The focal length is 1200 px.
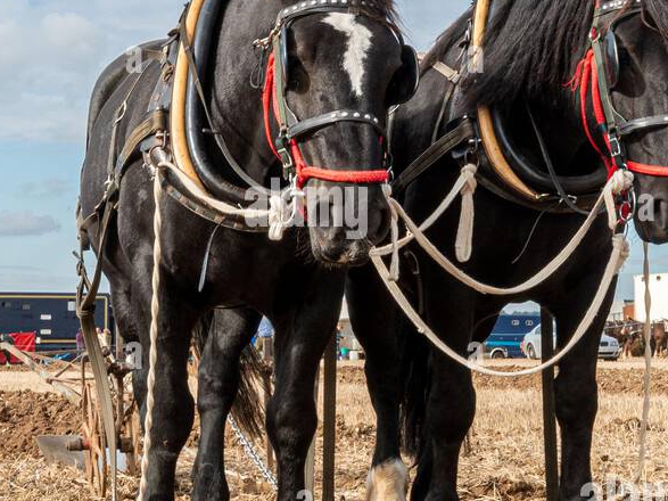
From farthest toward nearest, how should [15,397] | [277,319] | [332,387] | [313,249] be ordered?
[15,397] → [332,387] → [277,319] → [313,249]

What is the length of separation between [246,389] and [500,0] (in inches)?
129

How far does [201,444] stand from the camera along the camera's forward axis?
6.11 meters

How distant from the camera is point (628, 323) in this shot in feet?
159

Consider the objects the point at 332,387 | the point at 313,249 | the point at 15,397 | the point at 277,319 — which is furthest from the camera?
the point at 15,397

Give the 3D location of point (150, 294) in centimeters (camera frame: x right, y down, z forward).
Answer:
(-77, 18, 501)

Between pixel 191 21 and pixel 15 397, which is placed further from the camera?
pixel 15 397

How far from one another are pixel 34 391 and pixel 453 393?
16206 millimetres

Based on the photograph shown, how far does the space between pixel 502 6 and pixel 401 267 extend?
49.1 inches

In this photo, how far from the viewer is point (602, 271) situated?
5.37 meters

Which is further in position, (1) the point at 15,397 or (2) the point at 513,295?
(1) the point at 15,397

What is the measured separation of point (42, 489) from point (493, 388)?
47.4 ft

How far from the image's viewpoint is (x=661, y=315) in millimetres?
53738

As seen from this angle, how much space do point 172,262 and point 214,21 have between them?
1018 mm

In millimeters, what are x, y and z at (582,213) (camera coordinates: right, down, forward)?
(1073, -160, 5204)

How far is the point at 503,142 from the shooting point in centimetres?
509

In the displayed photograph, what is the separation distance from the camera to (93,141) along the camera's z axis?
7.17 meters

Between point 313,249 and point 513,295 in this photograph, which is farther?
point 513,295

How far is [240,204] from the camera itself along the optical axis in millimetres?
4616

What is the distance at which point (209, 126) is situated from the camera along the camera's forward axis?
15.7 ft

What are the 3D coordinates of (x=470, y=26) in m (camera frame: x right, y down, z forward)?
(0.63, -1.04, 5.59)

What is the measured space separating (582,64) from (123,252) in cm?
234

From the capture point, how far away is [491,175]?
515 centimetres
